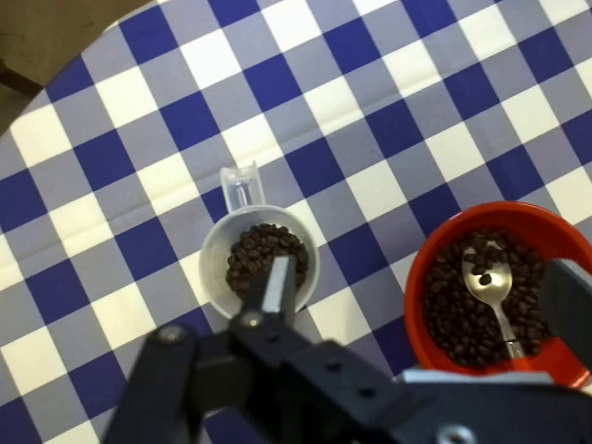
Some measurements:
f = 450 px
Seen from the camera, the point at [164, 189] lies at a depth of 407 millimetres.
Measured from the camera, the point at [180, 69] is 415 millimetres away.
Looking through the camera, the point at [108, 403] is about 396 millimetres away.
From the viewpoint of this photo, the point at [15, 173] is 413 millimetres away.
